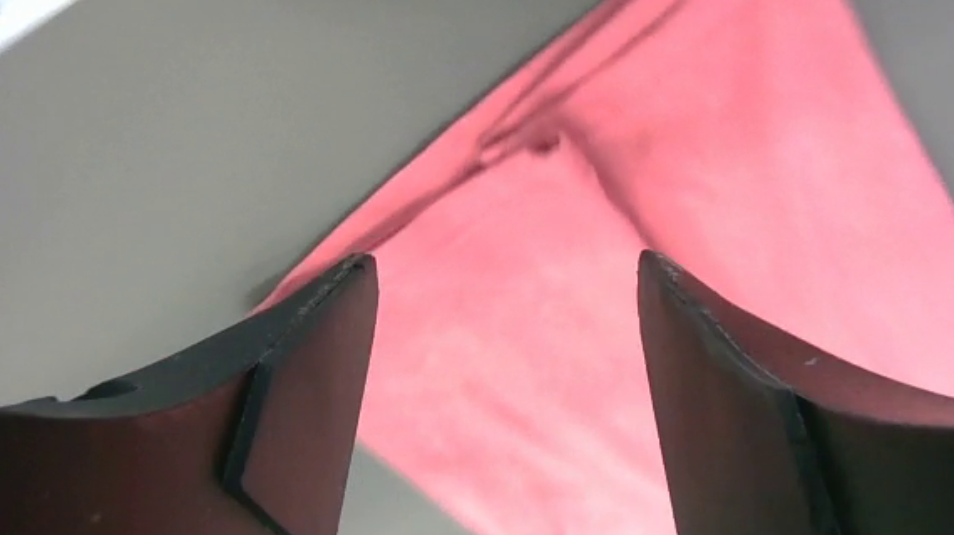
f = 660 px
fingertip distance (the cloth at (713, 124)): 114 mm
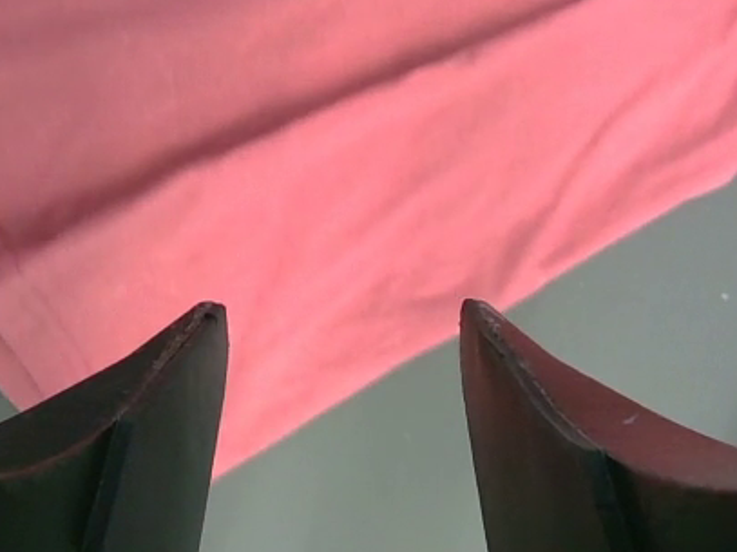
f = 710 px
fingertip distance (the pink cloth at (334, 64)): 146 mm
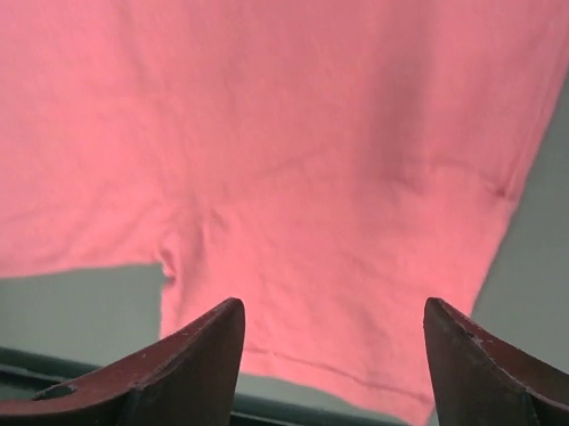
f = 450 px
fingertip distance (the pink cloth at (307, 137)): 126 mm
